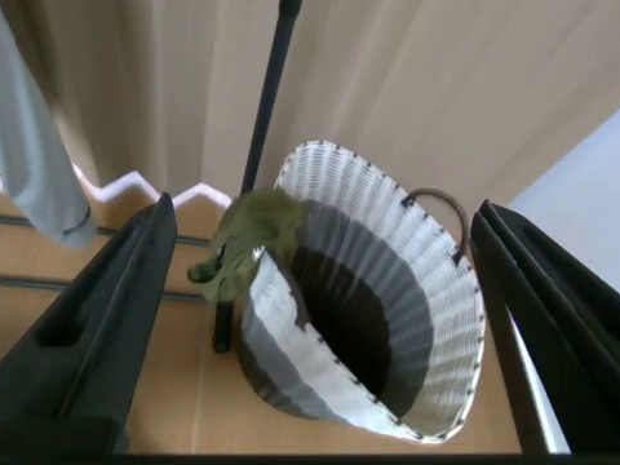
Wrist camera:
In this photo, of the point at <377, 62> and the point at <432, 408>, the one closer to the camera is the point at <432, 408>.
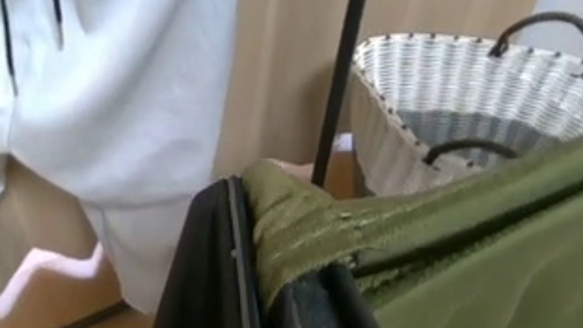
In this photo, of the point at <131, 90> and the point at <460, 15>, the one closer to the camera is the point at <131, 90>.
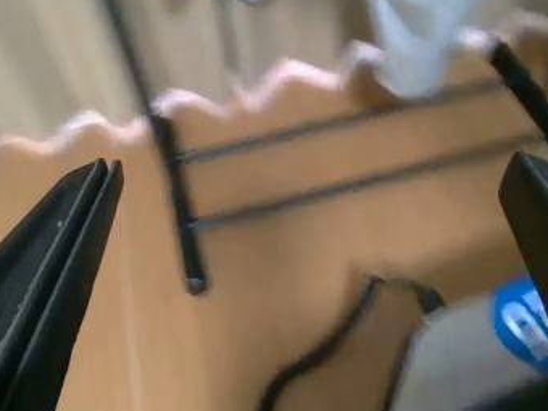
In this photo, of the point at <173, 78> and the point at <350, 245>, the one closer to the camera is the point at <350, 245>.
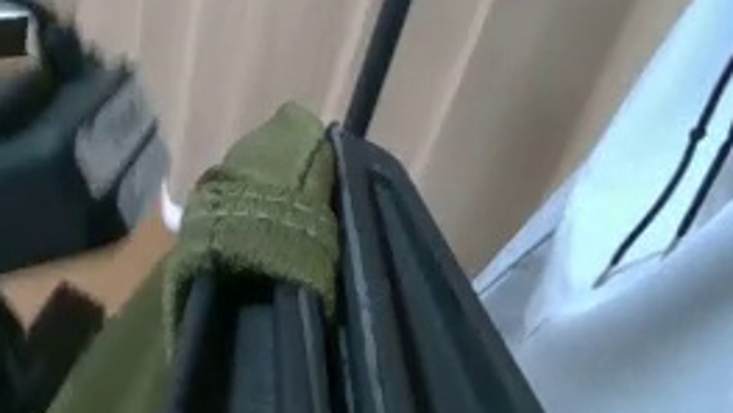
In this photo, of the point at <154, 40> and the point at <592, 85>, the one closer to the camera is the point at <592, 85>.
